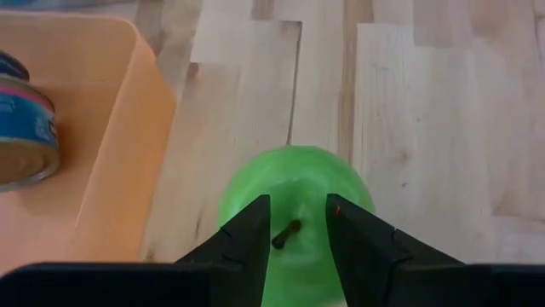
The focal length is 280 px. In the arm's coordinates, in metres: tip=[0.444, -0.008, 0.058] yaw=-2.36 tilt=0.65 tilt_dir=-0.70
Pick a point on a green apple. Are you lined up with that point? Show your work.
Green apple: at (295, 173)
Spot straight below the gripper: (300, 205)
Error right in the picture ≈ -0.001 m
Error up in the picture ≈ 0.013 m
Picture right, in the arm's axes = (cos(yaw), sin(yaw)) = (cos(-2.36), sin(-2.36)) = (-0.710, -0.704)
Picture up, in the arm's axes = (-sin(yaw), cos(yaw)) = (0.704, -0.710)
Move = error right × picture right + error up × picture up = -0.001 × (-0.710, -0.704) + 0.013 × (0.704, -0.710) = (0.010, -0.009) m
Goal = tip + move = (0.444, -0.008) + (0.010, -0.009) = (0.454, -0.017) m
Distance to move = √(0.010² + (-0.009)²) = 0.013 m
Lined up (within 0.02 m)? 0.013 < 0.02, so yes
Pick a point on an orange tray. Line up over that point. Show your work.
Orange tray: at (94, 183)
Spot straight below the gripper: (300, 205)
Error right in the picture ≈ -0.094 m
Error up in the picture ≈ 0.012 m
Picture right, in the arm's axes = (cos(yaw), sin(yaw)) = (cos(-2.36), sin(-2.36)) = (-0.710, -0.704)
Picture up, in the arm's axes = (-sin(yaw), cos(yaw)) = (0.704, -0.710)
Move = error right × picture right + error up × picture up = -0.094 × (-0.710, -0.704) + 0.012 × (0.704, -0.710) = (0.075, 0.058) m
Goal = tip + move = (0.444, -0.008) + (0.075, 0.058) = (0.519, 0.050) m
Distance to move = √(0.075² + 0.058²) = 0.095 m
Lined up already (within 0.02 m)? 0.095 ≥ 0.02, so no
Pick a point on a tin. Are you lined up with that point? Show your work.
Tin: at (29, 143)
Spot straight below the gripper: (300, 205)
Error right in the picture ≈ -0.156 m
Error up in the picture ≈ 0.040 m
Picture right, in the arm's axes = (cos(yaw), sin(yaw)) = (cos(-2.36), sin(-2.36)) = (-0.710, -0.704)
Picture up, in the arm's axes = (-sin(yaw), cos(yaw)) = (0.704, -0.710)
Move = error right × picture right + error up × picture up = -0.156 × (-0.710, -0.704) + 0.040 × (0.704, -0.710) = (0.139, 0.081) m
Goal = tip + move = (0.444, -0.008) + (0.139, 0.081) = (0.583, 0.073) m
Distance to move = √(0.139² + 0.081²) = 0.161 m
Lined up (within 0.02 m)? 0.161 ≥ 0.02, so no
